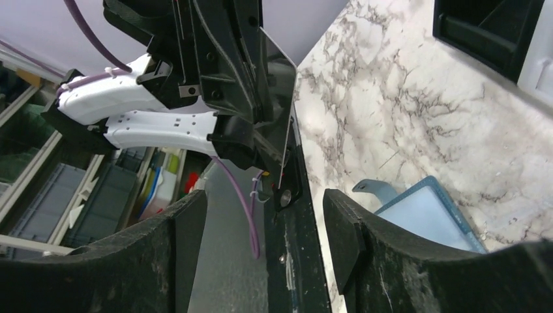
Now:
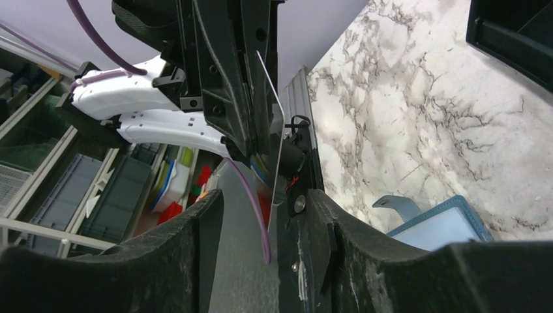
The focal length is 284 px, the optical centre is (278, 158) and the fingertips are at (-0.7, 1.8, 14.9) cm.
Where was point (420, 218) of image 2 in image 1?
[396, 199]
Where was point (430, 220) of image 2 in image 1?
[404, 200]
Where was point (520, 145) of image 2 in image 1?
[482, 128]
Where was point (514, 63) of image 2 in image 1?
[476, 54]
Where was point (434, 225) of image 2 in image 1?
[408, 205]
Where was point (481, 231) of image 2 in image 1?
[450, 207]
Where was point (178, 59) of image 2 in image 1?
[165, 52]
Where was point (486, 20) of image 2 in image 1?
[449, 15]
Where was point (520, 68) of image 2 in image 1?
[481, 58]
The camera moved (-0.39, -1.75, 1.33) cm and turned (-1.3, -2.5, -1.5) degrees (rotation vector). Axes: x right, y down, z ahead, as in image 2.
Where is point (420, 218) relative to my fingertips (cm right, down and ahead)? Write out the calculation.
Match in image 1: (396, 199)
Lens distortion: small
With the camera's turn undone = (396, 199) rotated by (1.3, 2.5, 1.5) degrees = (409, 196)
Shift in y = 196 − 218 = -22 px
Pixels from centre = 196 − 158 = 38 px
Depth = (focal length × move down − pixels from centre × move ahead) ÷ shift = (284 × (-1.75) − 38 × 1.33) ÷ (-22) = (-497 − 50.54) ÷ (-22) = -547.54 ÷ (-22) = 24.9 cm
Right of the camera ≈ 12.6 cm
Down from the camera ≈ 5.3 cm
From the fingertips = (right, down, depth) − fingertips = (12.6, 5.3, 24.9) − (-0.7, 1.8, 14.9) = (13.3, 3.5, 10.0) cm
Is that point where the fingertips would close? no
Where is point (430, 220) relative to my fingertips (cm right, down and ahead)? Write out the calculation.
Match in image 1: (404, 200)
Lens distortion: small
With the camera's turn undone = (404, 200) rotated by (1.3, 2.5, 1.5) degrees = (418, 198)
Shift in y = 198 − 220 = -22 px
Pixels from centre = 198 − 158 = 40 px
Depth = (focal length × move down − pixels from centre × move ahead) ÷ shift = (284 × (-1.75) − 40 × 1.33) ÷ (-22) = (-497 − 53.2) ÷ (-22) = -550.2 ÷ (-22) = 25.0 cm
Right of the camera = (x − centre x) × depth ÷ focal length = (430 − 278) × 25.0 ÷ 284 = 13.4 cm
Down from the camera = (y − centre y) × depth ÷ focal length = (220 − 158) × 25.0 ÷ 284 = 5.5 cm
From the fingertips = (right, down, depth) − fingertips = (13.4, 5.5, 25.0) − (-0.7, 1.8, 14.9) = (14.1, 3.7, 10.1) cm
Is that point where the fingertips would close? no
